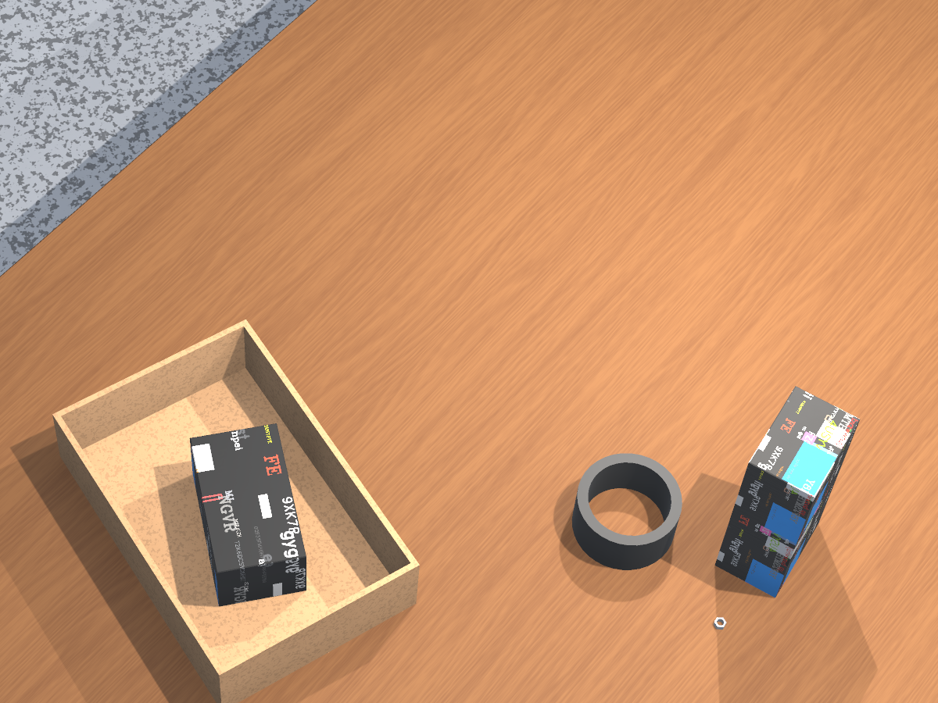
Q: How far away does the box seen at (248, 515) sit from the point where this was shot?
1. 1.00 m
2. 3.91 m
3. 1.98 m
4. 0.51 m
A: 3
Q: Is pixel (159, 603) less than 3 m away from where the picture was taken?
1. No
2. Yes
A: 2
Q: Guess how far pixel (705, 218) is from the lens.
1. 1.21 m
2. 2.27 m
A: 2
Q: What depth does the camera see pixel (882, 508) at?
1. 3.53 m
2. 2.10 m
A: 2
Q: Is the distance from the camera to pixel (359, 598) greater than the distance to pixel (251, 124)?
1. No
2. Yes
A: 1
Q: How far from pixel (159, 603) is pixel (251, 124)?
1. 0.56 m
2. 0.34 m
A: 1
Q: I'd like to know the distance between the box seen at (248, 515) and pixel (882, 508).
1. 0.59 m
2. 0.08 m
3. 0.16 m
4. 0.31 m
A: 1
